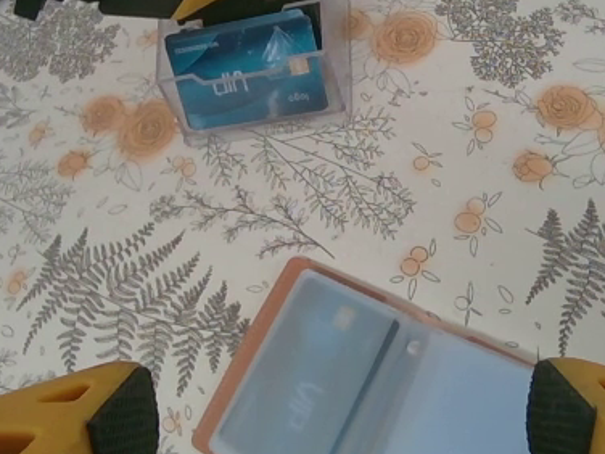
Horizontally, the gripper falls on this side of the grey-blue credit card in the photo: right
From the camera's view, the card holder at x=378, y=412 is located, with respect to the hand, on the right.
